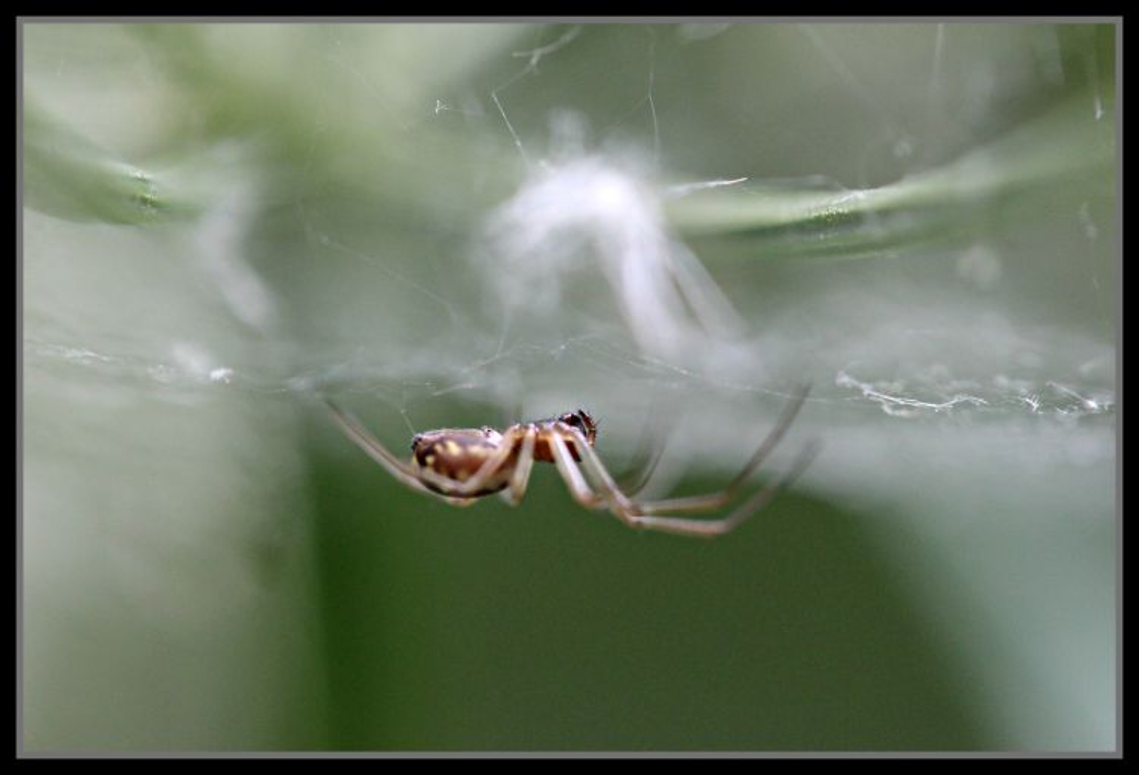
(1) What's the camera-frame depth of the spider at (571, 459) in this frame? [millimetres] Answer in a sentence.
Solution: The camera sees the spider at (571, 459) at a depth of 44 mm.
